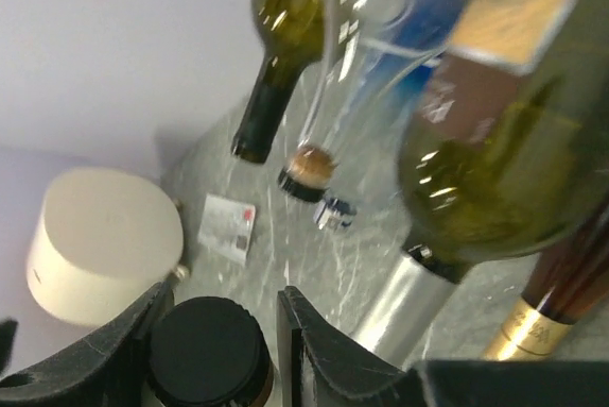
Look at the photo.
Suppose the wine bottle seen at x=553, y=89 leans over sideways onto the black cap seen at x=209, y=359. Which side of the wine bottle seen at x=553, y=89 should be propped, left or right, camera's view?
Left.
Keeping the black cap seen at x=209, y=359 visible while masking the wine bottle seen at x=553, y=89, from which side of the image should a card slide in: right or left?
Right.
